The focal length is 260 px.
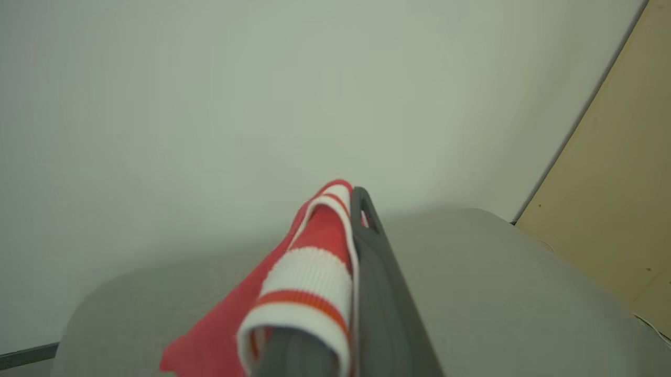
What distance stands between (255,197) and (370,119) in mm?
229

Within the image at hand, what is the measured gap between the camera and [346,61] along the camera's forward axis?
362 millimetres

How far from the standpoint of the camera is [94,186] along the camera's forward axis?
1.056ft

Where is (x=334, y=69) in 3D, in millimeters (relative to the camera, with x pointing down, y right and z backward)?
(-164, -3, -362)

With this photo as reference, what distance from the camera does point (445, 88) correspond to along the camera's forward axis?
458 millimetres

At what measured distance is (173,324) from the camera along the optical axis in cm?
27.5

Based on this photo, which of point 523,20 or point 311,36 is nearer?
point 311,36

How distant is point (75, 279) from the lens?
1.227ft

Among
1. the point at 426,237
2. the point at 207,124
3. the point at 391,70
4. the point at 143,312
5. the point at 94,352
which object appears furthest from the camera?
the point at 426,237

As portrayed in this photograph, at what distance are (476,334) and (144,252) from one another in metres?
0.484

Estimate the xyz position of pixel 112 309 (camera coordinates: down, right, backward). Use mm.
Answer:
(137, -251, -278)

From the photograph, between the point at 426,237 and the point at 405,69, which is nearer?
the point at 405,69

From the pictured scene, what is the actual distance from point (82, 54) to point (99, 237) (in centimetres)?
24.7

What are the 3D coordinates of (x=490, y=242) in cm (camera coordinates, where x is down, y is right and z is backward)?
(11.0, 30.2, -50.7)

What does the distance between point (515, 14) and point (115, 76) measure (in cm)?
58.7

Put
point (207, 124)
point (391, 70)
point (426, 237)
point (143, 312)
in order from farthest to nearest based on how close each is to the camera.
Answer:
point (426, 237)
point (391, 70)
point (207, 124)
point (143, 312)

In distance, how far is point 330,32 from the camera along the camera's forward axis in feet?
1.088

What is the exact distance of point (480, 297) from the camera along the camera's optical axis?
0.377m

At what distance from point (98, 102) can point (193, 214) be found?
7.38 inches

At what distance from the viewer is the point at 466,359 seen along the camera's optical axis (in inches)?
11.51

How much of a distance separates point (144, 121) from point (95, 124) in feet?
0.166

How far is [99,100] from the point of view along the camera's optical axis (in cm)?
27.8

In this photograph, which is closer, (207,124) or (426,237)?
(207,124)
